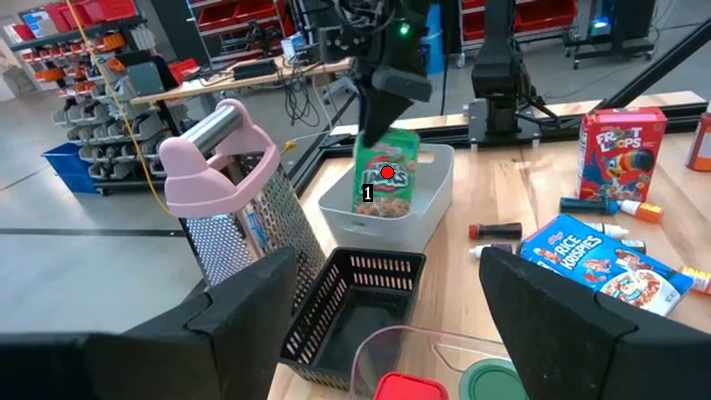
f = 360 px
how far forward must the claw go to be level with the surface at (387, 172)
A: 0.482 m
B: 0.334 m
B
